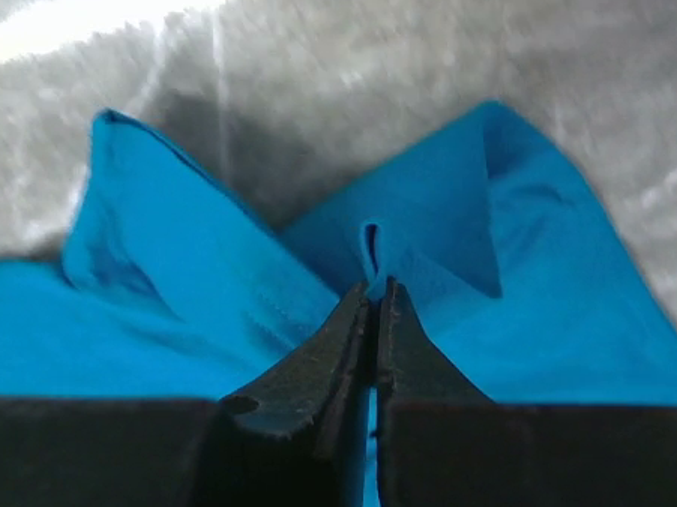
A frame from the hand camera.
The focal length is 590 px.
[request] How far into the scene is pixel [227, 101], counting from the camera?
1. 6.3 cm 2. 3.4 cm 3. 11.6 cm 4. 21.3 cm
[reply] 4
[request] Hey, which is nearer the camera, pixel [404, 66] or pixel [269, 269]?
1. pixel [269, 269] 2. pixel [404, 66]
[reply] 2
[request] Pixel [165, 114] is how far from pixel [227, 101]?
[reply] 2.4 cm
[request] Between pixel [269, 269] and pixel [176, 231], what's the distance?
1. 3.9 cm 2. 2.2 cm
[reply] 1
[request] What's the straight distance from pixel [640, 269] over to pixel [209, 149]?
1. 17.5 cm 2. 30.8 cm
[reply] 1
[request] please estimate depth for pixel [640, 269]
1. 75.5 cm 2. 41.4 cm 3. 22.7 cm
[reply] 3
